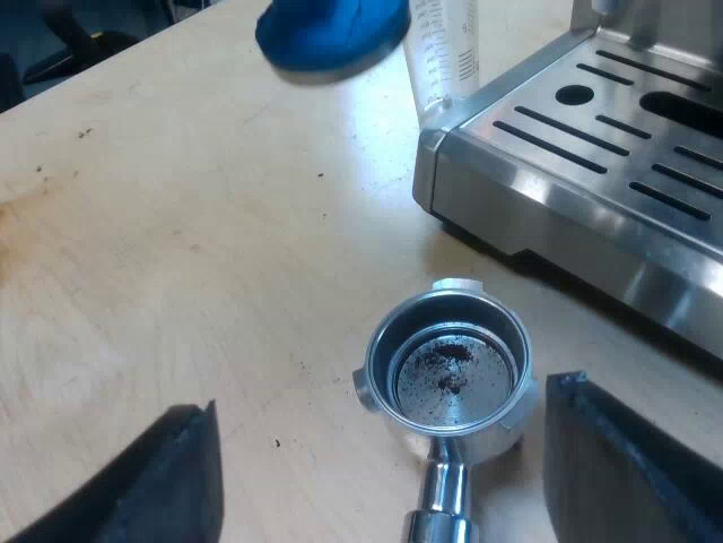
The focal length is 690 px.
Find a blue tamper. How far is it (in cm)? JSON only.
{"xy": [333, 34], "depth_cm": 20.7}
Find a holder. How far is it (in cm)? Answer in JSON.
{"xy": [452, 373], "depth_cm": 26.2}
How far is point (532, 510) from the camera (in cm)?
26.6
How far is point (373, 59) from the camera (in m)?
0.211
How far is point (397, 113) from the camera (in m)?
0.472
